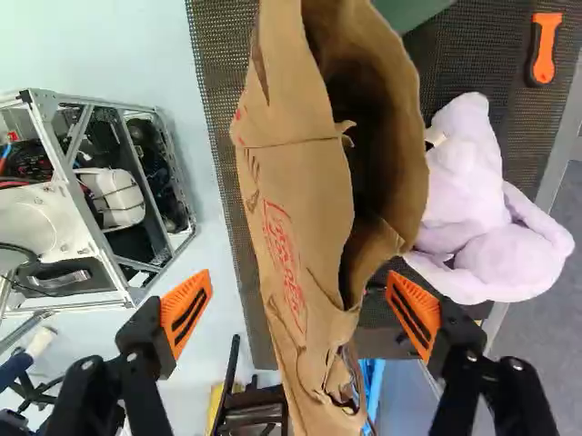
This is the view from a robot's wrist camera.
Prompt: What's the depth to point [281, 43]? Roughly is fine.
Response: Roughly 0.07 meters.

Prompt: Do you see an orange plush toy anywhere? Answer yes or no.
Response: no

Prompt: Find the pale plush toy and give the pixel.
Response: [474, 213]

